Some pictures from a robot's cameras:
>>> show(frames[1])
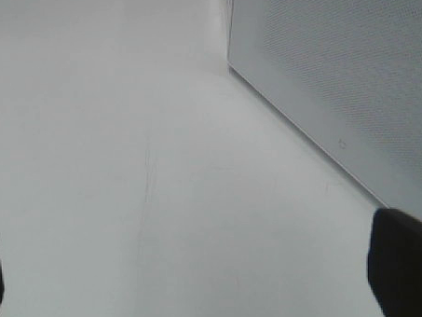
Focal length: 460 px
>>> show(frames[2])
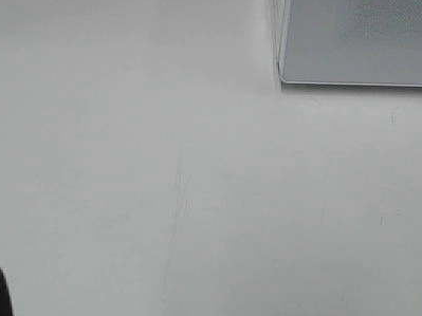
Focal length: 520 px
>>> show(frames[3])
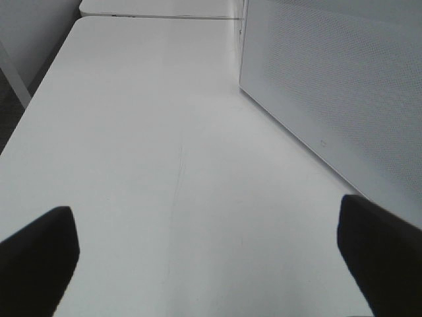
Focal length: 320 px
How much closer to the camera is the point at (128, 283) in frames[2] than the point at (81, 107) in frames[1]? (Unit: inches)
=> 4.1 inches.
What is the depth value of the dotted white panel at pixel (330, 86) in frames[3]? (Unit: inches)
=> 14.9 inches.
